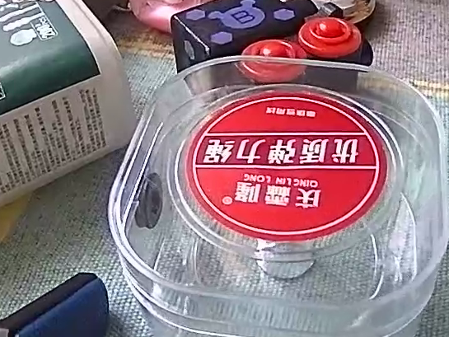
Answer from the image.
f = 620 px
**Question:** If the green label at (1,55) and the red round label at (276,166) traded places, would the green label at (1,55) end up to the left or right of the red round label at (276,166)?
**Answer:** Right

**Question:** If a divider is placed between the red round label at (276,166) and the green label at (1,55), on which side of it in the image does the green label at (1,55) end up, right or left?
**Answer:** Left

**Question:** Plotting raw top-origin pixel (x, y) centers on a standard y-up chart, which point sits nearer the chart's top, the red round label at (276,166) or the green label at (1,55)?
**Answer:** The red round label

